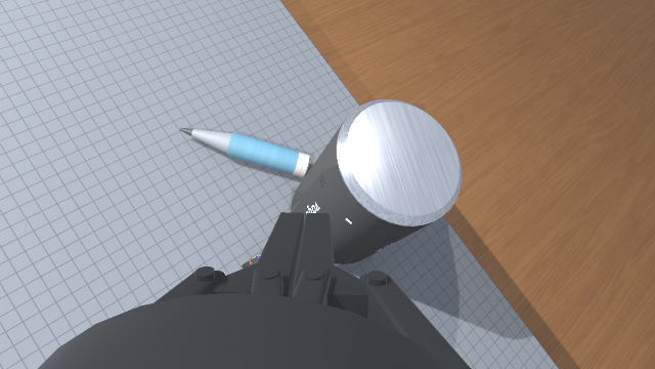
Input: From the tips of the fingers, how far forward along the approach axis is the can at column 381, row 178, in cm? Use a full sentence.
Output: The fingertips would come level with the can at column 381, row 178 after a forward move of 7.4 cm.
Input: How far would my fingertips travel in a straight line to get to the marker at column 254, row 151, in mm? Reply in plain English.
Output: Straight-line range from the fingertips to the marker at column 254, row 151: 168 mm.
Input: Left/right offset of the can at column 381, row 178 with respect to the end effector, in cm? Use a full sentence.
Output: To be in line with the can at column 381, row 178, the fingertips should slide 3.3 cm to the right.
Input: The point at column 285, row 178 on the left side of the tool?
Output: Yes
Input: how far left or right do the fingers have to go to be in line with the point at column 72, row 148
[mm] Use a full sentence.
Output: The lateral shift required before the jaws line up with the point at column 72, row 148 is 163 mm to the left.
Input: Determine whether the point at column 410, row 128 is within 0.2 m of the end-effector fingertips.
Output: Yes
